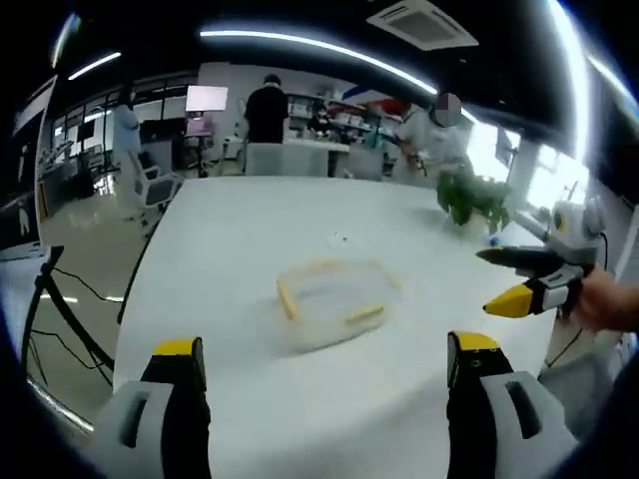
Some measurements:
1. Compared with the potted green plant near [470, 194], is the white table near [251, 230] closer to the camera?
yes
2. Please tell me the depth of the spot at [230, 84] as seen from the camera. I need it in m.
roughly 3.286 metres
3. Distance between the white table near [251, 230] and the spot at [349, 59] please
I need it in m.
roughly 5.310 metres
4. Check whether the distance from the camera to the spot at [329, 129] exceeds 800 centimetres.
no
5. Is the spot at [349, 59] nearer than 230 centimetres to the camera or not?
no
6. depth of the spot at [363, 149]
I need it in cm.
roughly 243.2 centimetres
